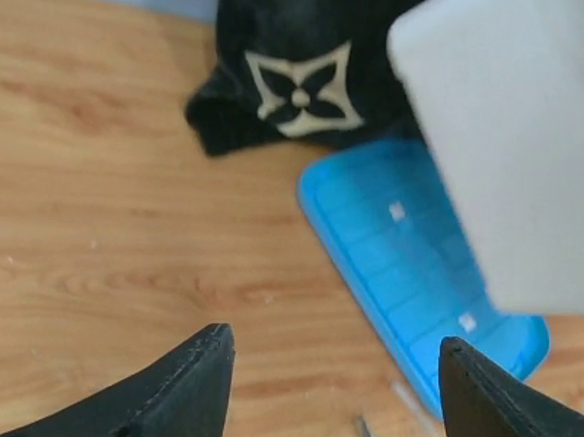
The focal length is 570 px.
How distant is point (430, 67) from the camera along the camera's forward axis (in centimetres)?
43.8

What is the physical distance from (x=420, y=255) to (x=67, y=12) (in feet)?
1.497

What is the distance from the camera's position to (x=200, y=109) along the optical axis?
61.1 centimetres

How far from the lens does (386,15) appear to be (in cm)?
54.4

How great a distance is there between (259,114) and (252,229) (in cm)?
13.3

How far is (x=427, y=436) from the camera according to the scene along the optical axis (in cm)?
55.1

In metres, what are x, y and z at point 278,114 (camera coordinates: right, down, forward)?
(-0.013, -0.112, 0.634)

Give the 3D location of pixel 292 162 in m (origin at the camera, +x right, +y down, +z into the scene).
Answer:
(0.001, -0.062, 0.654)

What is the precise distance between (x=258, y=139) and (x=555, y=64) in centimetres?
33.5

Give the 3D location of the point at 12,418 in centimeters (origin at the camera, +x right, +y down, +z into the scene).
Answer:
(-19.8, 14.2, 40.5)

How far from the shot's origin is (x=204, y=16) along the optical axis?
70.8cm

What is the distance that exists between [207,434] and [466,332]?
563mm

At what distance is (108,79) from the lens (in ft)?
1.953

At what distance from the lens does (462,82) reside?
0.423 metres

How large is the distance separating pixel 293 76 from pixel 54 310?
1.070 feet

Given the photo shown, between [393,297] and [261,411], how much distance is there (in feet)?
0.672

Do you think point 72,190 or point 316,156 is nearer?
point 72,190

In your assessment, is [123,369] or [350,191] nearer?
[123,369]

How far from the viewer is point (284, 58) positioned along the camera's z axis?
0.602 meters

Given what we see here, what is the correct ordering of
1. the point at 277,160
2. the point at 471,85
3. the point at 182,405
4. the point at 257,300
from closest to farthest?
the point at 182,405 < the point at 471,85 < the point at 257,300 < the point at 277,160

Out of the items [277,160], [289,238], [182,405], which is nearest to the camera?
[182,405]

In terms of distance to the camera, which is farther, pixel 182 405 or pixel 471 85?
pixel 471 85

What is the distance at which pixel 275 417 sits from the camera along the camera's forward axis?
49.1cm
